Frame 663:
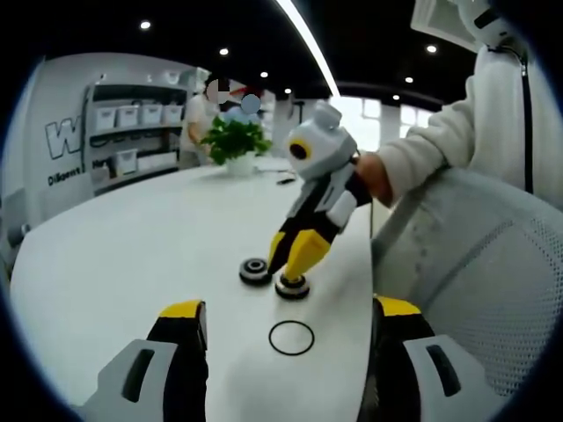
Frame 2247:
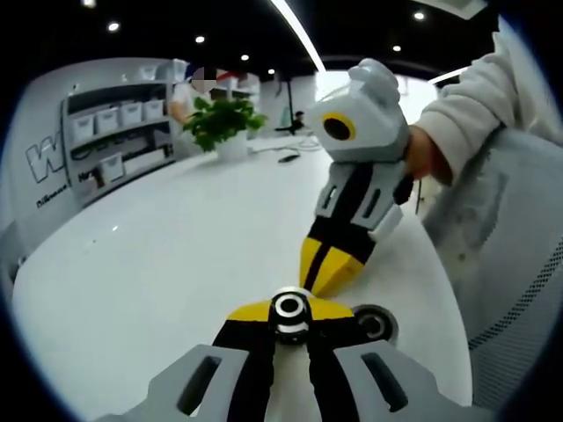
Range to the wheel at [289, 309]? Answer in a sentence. The z-distance from the camera to the wheel at [289, 309] is 4.9 inches.
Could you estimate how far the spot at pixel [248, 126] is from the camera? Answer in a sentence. Looking through the camera, the spot at pixel [248, 126] is about 27.9 inches away.
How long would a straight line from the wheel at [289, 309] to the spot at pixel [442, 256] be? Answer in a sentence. Measured in 3D, the distance from the wheel at [289, 309] to the spot at pixel [442, 256] is 9.4 inches.
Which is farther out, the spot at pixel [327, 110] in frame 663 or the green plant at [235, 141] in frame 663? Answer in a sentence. Of the pair the spot at pixel [327, 110] in frame 663 and the green plant at [235, 141] in frame 663, the one farther out is the green plant at [235, 141] in frame 663.
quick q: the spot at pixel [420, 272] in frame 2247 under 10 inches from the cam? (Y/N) Y.
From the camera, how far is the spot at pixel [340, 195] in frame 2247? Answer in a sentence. The camera is separated from the spot at pixel [340, 195] in frame 2247 by 6.5 inches.
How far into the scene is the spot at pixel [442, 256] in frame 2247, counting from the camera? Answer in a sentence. The spot at pixel [442, 256] in frame 2247 sits 7.8 inches from the camera.
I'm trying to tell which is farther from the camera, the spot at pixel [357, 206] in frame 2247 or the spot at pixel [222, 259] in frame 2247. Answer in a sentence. Looking at the spot at pixel [357, 206] in frame 2247 and the spot at pixel [222, 259] in frame 2247, the one further back is the spot at pixel [222, 259] in frame 2247.
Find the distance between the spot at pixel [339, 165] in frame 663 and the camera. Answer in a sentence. The spot at pixel [339, 165] in frame 663 has a depth from the camera of 7.9 inches.
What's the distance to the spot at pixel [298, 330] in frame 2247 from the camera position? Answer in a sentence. Relative to the camera, the spot at pixel [298, 330] in frame 2247 sits at a depth of 4.3 inches.
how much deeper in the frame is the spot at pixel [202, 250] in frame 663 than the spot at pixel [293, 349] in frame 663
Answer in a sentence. Seen from the camera, the spot at pixel [202, 250] in frame 663 lies further off than the spot at pixel [293, 349] in frame 663 by about 5.9 inches.
